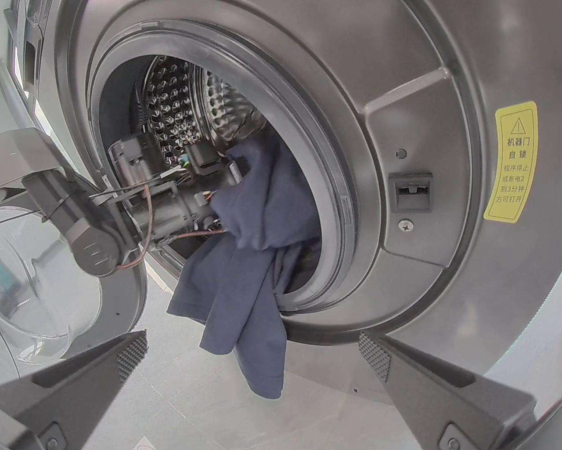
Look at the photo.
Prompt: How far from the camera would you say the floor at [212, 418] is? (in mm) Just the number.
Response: 419

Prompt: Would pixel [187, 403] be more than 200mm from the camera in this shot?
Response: Yes.

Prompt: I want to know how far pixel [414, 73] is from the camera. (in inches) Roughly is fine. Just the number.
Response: 3

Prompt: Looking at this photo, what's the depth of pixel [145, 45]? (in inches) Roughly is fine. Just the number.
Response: 4

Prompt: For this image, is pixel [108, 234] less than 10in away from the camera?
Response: Yes.

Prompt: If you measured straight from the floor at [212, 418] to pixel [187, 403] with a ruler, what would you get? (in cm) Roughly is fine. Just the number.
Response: 9

